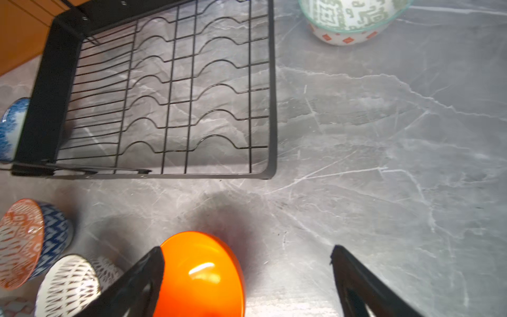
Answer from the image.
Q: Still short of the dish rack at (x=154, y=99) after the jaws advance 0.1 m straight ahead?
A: Yes.
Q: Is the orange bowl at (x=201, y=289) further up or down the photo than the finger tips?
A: In the photo, the orange bowl at (x=201, y=289) appears further down.
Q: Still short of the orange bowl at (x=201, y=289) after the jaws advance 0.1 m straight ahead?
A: No.
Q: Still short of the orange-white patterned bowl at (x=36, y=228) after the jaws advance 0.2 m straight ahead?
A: No.
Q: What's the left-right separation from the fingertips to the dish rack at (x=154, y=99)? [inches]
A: Something like 6.1 in to the left.
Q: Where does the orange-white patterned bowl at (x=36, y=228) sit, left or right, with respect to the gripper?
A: Should be left.
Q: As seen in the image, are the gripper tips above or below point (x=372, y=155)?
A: The gripper tips appear below point (x=372, y=155) in the image.
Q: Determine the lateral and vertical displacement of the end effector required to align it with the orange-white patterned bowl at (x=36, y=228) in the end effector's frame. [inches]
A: Move 11.6 in to the left and 4.4 in down.
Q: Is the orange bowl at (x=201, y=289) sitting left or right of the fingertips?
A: Easy: left.
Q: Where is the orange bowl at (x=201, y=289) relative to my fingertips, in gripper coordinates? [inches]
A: The TCP reaches the orange bowl at (x=201, y=289) after a tool-frame translation of 2.1 in to the left, 5.9 in down and 2.5 in forward.
